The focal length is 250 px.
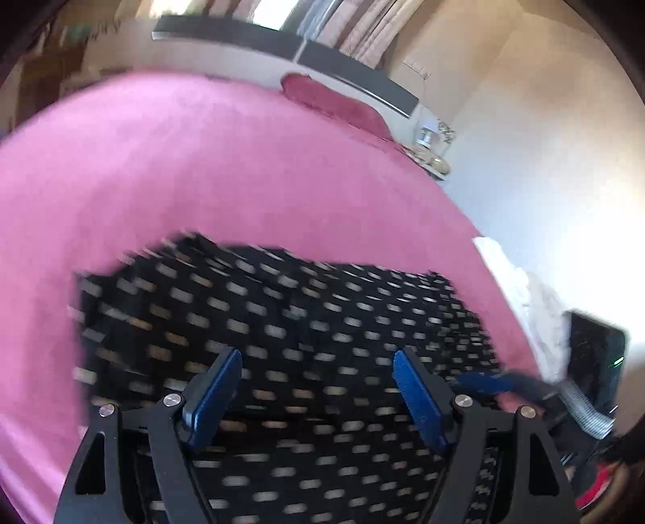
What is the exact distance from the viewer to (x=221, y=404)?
81 millimetres

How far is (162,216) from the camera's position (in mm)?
182

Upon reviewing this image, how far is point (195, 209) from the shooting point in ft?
0.66

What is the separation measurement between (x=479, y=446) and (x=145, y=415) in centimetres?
9.9

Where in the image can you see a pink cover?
(201, 169)

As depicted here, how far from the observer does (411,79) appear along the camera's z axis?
1092 millimetres

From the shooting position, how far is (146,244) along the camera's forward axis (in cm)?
16.3

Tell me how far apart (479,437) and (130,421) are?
0.10 m

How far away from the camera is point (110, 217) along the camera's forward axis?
15.6 centimetres

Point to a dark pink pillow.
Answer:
(334, 101)

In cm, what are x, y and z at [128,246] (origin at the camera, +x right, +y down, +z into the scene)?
(-15.2, -2.4, 15.4)

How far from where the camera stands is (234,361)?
0.10 m

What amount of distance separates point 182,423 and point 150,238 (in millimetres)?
164

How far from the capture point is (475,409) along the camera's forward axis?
59 mm

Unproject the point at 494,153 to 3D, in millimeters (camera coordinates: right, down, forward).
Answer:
(1217, -851, 1213)
